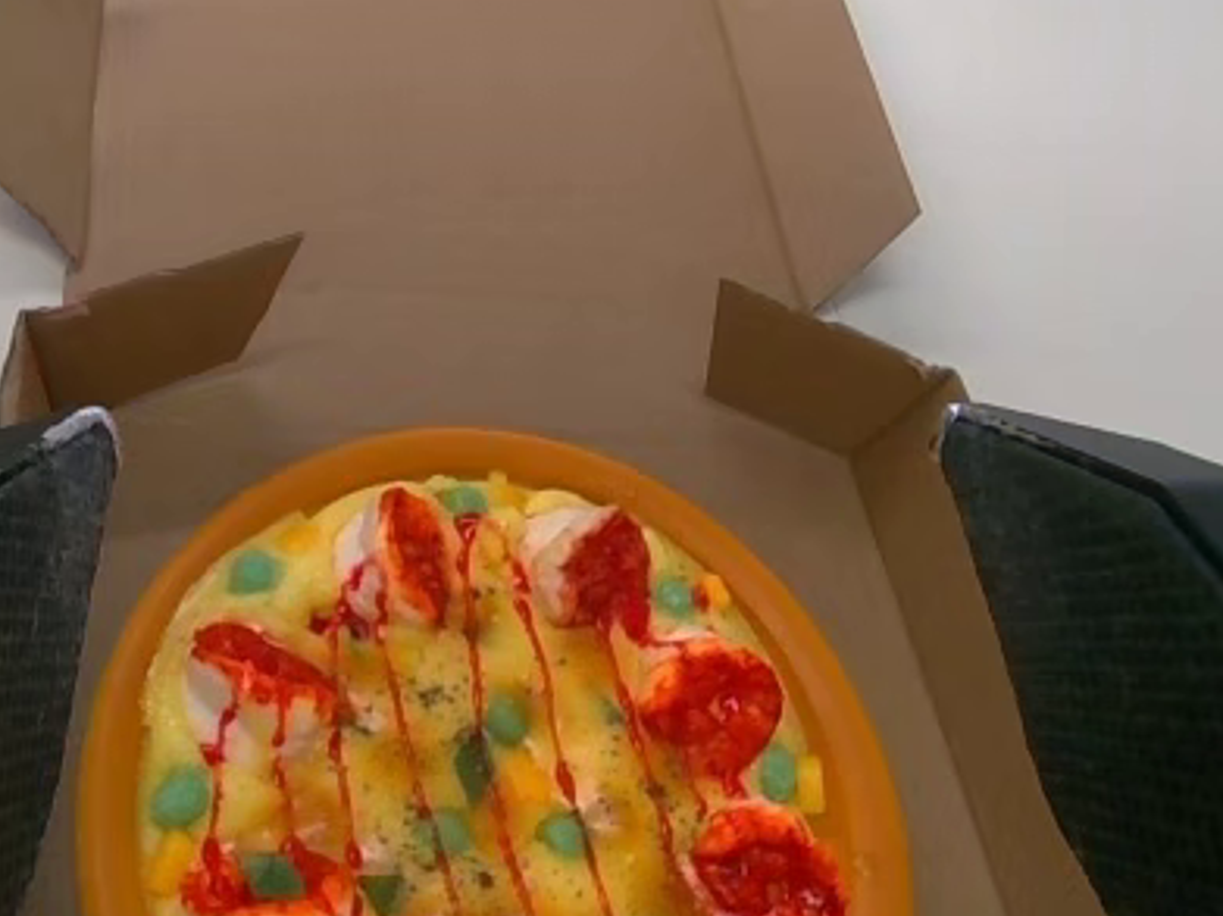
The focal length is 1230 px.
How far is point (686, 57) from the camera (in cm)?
41.6
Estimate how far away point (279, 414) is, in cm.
30.1
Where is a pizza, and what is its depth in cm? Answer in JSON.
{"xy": [483, 780], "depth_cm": 24.0}
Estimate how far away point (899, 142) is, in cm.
42.4
